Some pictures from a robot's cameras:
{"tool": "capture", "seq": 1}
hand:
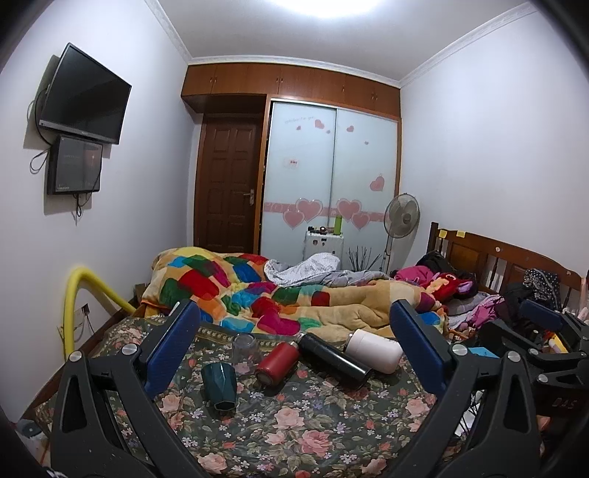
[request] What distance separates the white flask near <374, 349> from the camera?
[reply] 0.46 m.
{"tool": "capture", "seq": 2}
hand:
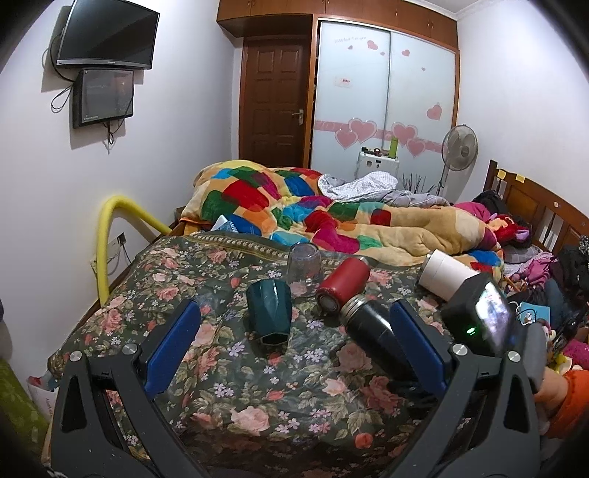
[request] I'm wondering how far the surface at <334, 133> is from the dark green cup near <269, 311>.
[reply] 2.11 m.
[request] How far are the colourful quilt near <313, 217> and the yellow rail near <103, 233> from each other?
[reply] 1.07 m.
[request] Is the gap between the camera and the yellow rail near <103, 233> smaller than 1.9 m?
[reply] Yes.
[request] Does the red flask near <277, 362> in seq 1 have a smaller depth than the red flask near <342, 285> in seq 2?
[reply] No.
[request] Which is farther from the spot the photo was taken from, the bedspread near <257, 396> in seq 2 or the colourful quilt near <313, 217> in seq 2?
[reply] The colourful quilt.
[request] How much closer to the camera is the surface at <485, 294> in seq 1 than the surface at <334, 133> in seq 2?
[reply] 1.03 m.
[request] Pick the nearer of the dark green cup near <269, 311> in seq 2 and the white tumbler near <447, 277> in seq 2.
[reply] The dark green cup.
